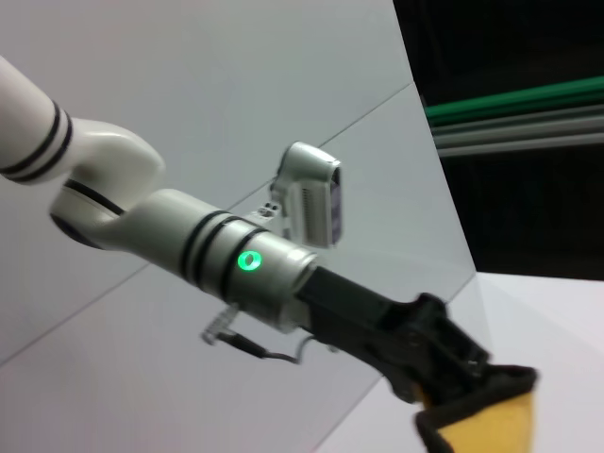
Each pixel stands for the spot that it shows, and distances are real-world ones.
distance pixel x=271, y=416 to pixel x=184, y=353:
181 mm
pixel x=271, y=416 z-depth:
796 mm
pixel x=184, y=353 distance from lens:
691 mm
pixel x=107, y=309 depth estimate:
619 mm
viewer distance to pixel x=269, y=406:
793 mm
pixel x=44, y=252 camera range:
570 mm
range pixel x=44, y=252 to pixel x=337, y=408:
507 mm
